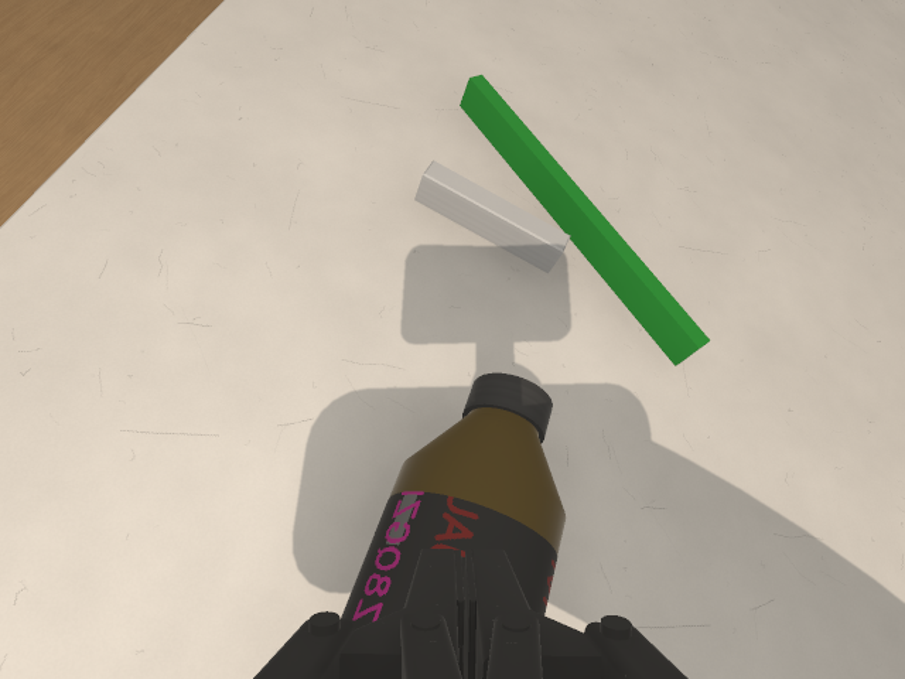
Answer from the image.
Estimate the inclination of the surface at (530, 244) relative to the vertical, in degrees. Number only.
1

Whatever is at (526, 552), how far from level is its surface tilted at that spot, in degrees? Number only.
24

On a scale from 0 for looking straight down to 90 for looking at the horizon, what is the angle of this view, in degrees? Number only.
33

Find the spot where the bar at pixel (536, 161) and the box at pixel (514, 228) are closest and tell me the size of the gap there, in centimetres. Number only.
1.6

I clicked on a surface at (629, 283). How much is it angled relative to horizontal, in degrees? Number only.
90

